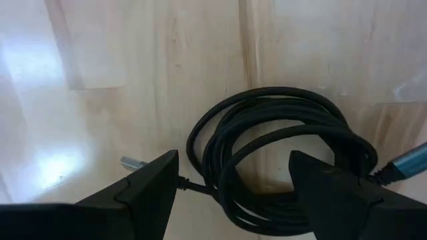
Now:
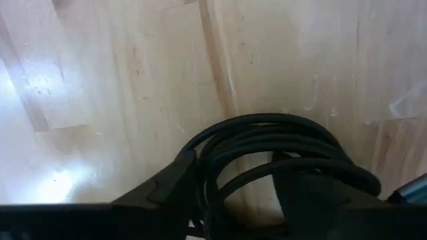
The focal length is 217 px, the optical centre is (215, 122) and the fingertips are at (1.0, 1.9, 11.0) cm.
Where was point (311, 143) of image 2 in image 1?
[320, 115]
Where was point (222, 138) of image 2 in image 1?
[243, 107]
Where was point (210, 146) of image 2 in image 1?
[231, 113]
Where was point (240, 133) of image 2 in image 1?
[259, 104]
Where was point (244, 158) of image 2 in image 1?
[261, 124]
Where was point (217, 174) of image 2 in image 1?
[233, 141]
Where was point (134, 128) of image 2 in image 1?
[163, 93]
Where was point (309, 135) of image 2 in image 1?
[319, 108]
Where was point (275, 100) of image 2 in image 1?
[294, 77]
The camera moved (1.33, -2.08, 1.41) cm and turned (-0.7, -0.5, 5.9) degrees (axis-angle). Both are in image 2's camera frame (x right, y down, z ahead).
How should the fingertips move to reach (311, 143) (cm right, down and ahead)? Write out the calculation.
In image 1: (320, 115)
Lens distortion: small
Corrected for the turn = (320, 115) rotated by (0.7, 0.5, -5.9) degrees = (321, 101)
Parallax in y = 101 − 143 = -42 px
Pixels from centre = 101 − 122 = -21 px
Depth = (focal length × move down − pixels from centre × move ahead) ÷ parallax = (217 × (-2.08) − (-21) × 1.41) ÷ (-42) = (-451.36 − (-29.61)) ÷ (-42) = -421.75 ÷ (-42) = 10.0 cm
Right of the camera = (x − centre x) × depth ÷ focal length = (311 − 215) × 10.0 ÷ 217 = 4.4 cm
Down from the camera = (y − centre y) × depth ÷ focal length = (143 − 122) × 10.0 ÷ 217 = 1.0 cm
From the fingertips = (right, down, depth) − fingertips = (4.4, 1.0, 10.0) − (1.0, 1.9, 11.0) = (3.4, -0.9, -1.0) cm
If I closed now, would that point be between the fingertips? maybe
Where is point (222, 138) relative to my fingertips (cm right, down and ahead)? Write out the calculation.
In image 1: (243, 107)
Lens distortion: small
Corrected for the turn = (243, 107) rotated by (0.7, 0.5, -5.9) degrees = (243, 101)
Parallax in y = 101 − 138 = -37 px
Pixels from centre = 101 − 122 = -21 px
Depth = (focal length × move down − pixels from centre × move ahead) ÷ parallax = (217 × (-2.08) − (-21) × 1.41) ÷ (-37) = (-451.36 − (-29.61)) ÷ (-37) = -421.75 ÷ (-37) = 11.4 cm
Right of the camera = (x − centre x) × depth ÷ focal length = (222 − 215) × 11.4 ÷ 217 = 0.4 cm
Down from the camera = (y − centre y) × depth ÷ focal length = (138 − 122) × 11.4 ÷ 217 = 0.8 cm
From the fingertips = (right, down, depth) − fingertips = (0.4, 0.8, 11.4) − (1.0, 1.9, 11.0) = (-0.6, -1.1, 0.4) cm
If I closed now, would that point be between the fingertips? maybe
